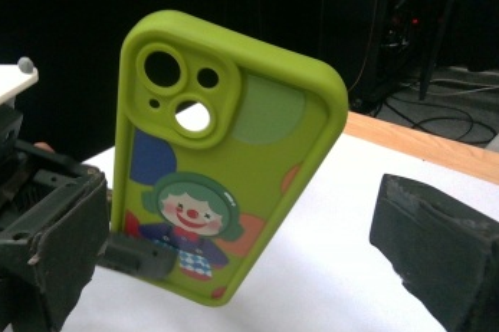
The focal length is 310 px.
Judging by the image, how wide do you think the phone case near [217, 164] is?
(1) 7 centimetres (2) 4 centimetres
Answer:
1
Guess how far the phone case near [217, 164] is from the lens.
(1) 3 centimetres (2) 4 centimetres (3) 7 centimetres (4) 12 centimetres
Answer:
4
